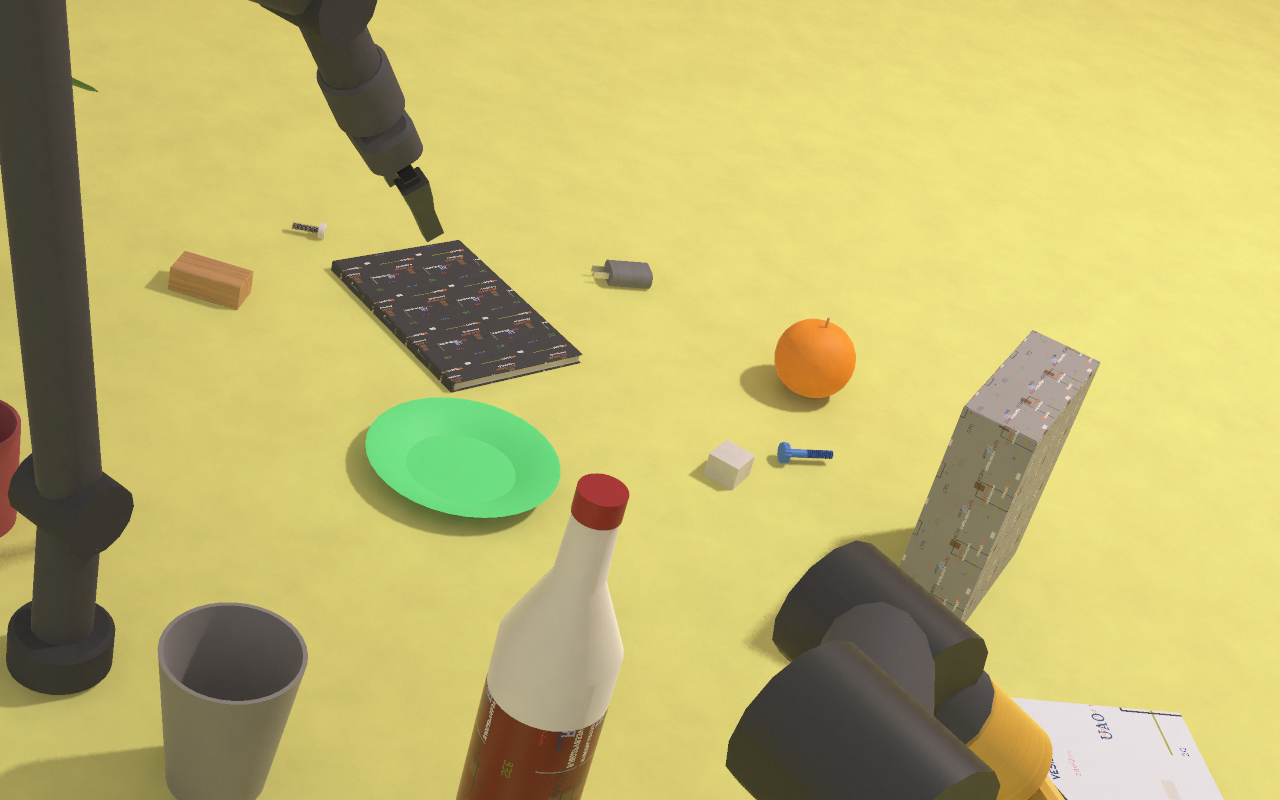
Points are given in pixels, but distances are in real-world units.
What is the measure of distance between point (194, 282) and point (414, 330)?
0.654ft

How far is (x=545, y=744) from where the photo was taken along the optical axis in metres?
1.053

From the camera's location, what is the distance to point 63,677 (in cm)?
116.9

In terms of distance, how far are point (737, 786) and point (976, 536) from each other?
0.287 meters

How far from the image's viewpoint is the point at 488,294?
1.708 metres

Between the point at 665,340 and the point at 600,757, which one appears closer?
the point at 600,757

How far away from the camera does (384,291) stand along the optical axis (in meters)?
1.669

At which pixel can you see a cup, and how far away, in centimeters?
[230, 669], 115.3 centimeters

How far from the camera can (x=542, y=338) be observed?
166.5cm

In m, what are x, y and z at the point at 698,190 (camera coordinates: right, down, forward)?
(0.066, -0.237, 2.019)

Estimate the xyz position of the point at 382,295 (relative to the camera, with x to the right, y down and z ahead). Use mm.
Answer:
(-239, -97, 1663)

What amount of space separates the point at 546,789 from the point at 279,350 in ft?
2.045

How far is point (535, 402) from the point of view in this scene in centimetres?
159.4

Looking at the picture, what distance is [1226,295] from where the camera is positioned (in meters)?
2.114

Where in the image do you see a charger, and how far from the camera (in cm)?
(625, 274), 178.8 cm

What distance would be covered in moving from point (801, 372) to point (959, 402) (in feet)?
0.636

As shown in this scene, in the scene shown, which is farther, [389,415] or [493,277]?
[493,277]

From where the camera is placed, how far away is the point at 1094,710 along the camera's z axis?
4.574 feet
